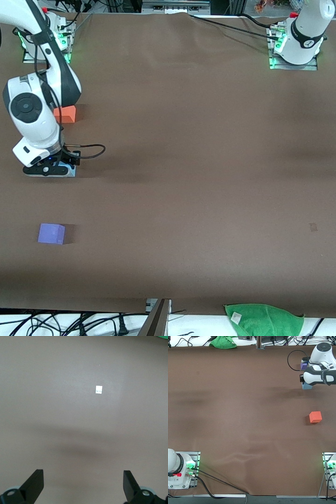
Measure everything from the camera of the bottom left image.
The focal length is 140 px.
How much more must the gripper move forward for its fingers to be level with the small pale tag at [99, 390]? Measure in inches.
About 15.3 in.
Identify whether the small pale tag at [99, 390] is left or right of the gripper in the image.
That's right.
